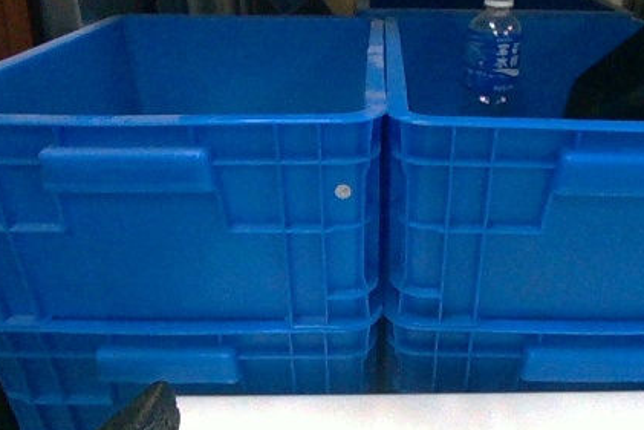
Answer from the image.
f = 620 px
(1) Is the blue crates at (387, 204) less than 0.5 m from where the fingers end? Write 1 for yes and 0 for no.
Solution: 1
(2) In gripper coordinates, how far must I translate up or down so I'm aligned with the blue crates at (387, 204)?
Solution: down: 0.118 m
